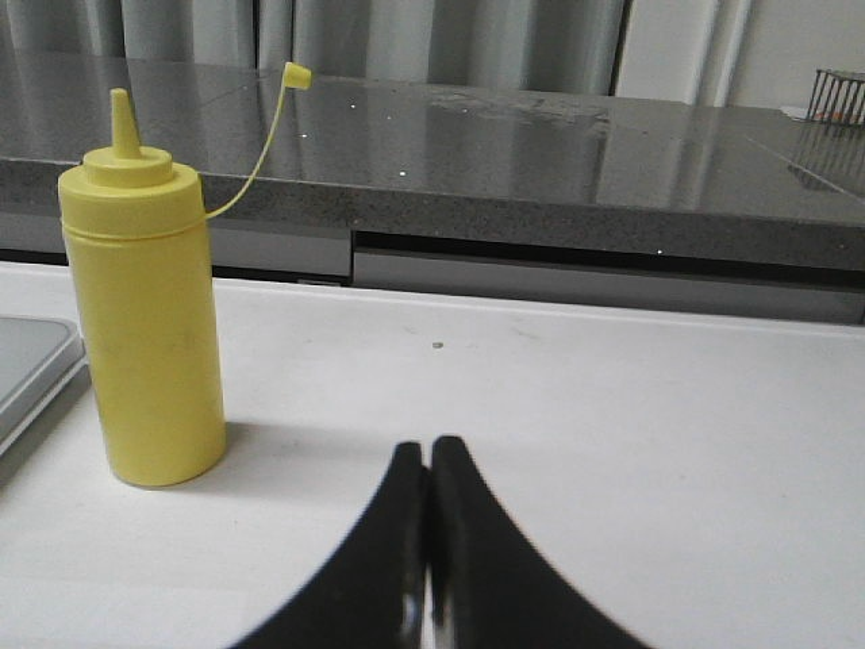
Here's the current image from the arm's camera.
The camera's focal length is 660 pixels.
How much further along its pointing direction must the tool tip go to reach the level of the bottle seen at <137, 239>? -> 0.188 metres
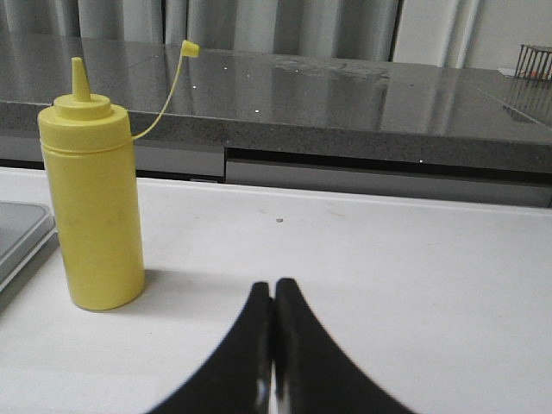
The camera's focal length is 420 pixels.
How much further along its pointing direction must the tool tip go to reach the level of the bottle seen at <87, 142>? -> 0.189 metres
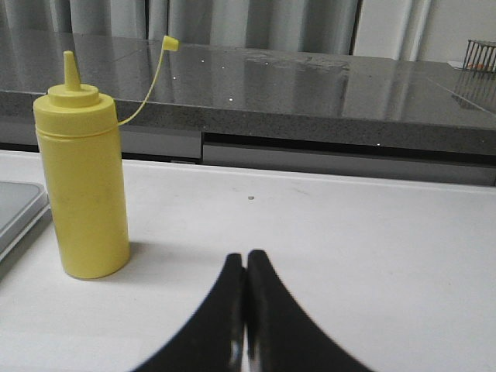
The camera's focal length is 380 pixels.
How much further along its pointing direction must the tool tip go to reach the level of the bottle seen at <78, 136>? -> 0.188 metres
